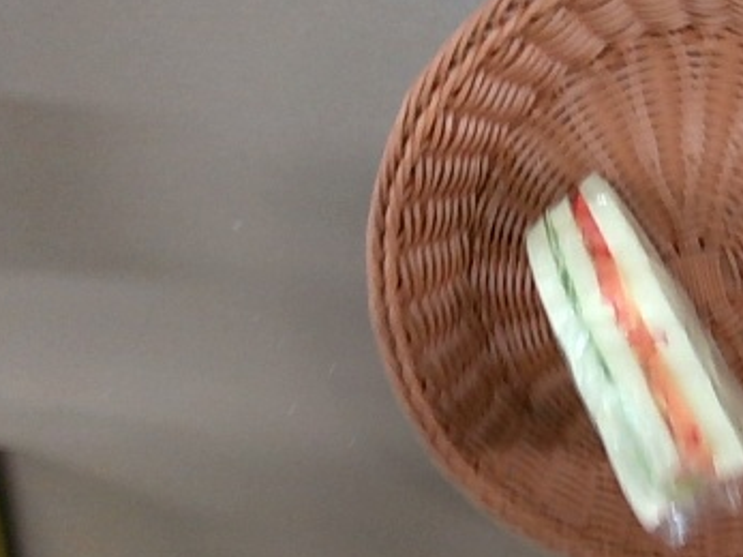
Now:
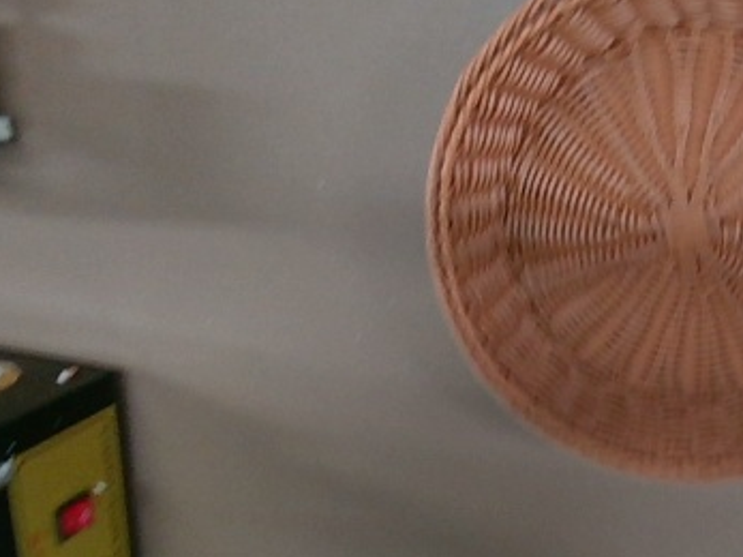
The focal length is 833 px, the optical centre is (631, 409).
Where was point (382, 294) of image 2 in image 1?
[320, 359]
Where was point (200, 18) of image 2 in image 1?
[70, 16]
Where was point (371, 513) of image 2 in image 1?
out of view
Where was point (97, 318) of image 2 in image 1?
out of view
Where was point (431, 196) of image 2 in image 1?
[373, 247]
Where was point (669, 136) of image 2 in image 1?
[675, 167]
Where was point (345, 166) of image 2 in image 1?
[268, 203]
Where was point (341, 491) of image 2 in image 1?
out of view
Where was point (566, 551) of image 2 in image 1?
out of view
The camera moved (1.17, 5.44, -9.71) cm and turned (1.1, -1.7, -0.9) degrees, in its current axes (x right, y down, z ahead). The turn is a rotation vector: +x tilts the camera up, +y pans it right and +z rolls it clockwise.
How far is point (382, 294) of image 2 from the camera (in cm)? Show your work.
Same point in image 1: (320, 359)
Lens distortion: small
With the camera's turn undone = (320, 359) rotated by (-1.1, 1.7, 0.9) degrees = (349, 371)
Disparity in y = 371 - 294 = 77 px
Pixels from centre = 371 - 409 = -38 px
Depth = (focal length * move down - pixels from centre * move ahead) / disparity = (833 * 5.44 - (-38) * (-9.71)) / 77 = (4531.52 - 368.98) / 77 = 4162.54 / 77 = 54.1 cm
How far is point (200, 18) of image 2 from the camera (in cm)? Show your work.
Same point in image 1: (70, 16)
Lens distortion: small
With the camera's turn undone = (70, 16) rotated by (-1.1, 1.7, 0.9) degrees = (116, 34)
Disparity in x = 116 - 200 = -84 px
Pixels from centre = 116 - 631 = -515 px
Depth = (focal length * move right - pixels from centre * move ahead) / disparity = (833 * 1.17 - (-515) * (-9.71)) / (-84) = (974.61 - 5000.65) / (-84) = -4026.04 / (-84) = 47.9 cm
